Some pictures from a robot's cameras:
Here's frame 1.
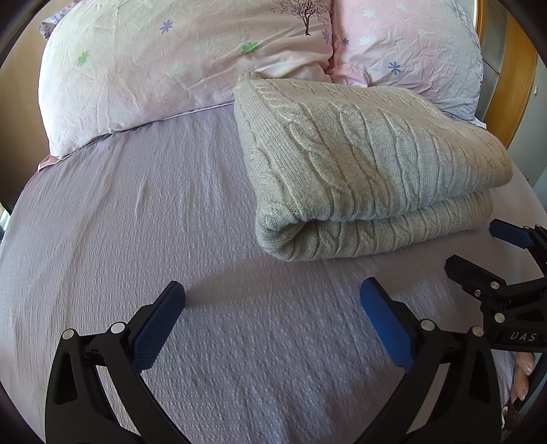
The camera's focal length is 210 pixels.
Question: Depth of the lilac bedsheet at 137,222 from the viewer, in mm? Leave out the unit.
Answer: 134

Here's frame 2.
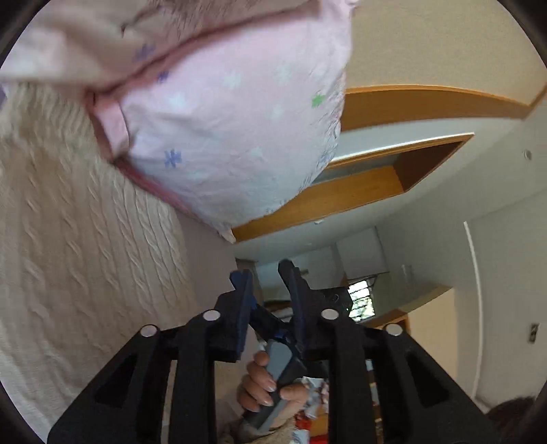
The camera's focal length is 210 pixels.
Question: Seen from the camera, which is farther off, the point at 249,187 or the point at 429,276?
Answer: point at 429,276

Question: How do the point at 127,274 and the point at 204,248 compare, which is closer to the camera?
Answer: point at 127,274

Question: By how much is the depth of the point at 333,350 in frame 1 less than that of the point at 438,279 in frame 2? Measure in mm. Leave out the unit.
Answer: 2077

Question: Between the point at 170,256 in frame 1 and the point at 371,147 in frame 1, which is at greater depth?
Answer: point at 170,256 in frame 1

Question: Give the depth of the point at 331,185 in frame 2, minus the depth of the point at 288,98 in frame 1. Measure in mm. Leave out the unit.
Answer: 1604

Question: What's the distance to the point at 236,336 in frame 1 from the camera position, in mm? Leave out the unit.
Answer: 94

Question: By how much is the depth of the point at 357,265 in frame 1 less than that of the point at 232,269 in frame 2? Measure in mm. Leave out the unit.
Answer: 420

